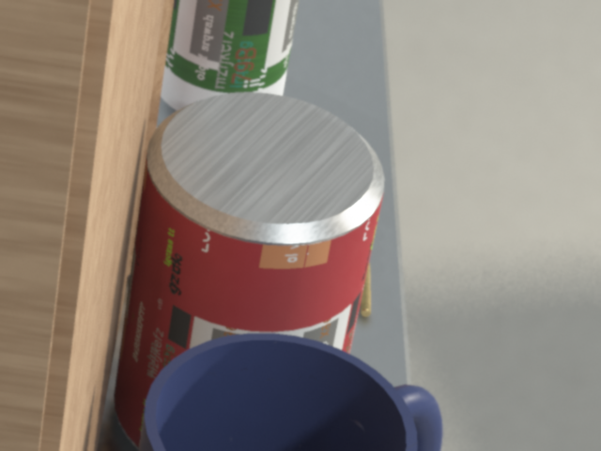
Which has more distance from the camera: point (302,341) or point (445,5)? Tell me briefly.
Point (445,5), by depth.

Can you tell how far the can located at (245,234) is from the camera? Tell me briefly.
0.76 m, roughly.

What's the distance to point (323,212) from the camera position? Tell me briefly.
0.77 m, roughly.

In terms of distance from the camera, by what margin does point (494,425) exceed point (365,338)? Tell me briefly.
Approximately 1.24 m.

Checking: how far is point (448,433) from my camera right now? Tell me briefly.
I'd estimate 2.12 m.

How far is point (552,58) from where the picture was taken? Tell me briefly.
Estimated at 2.58 m.

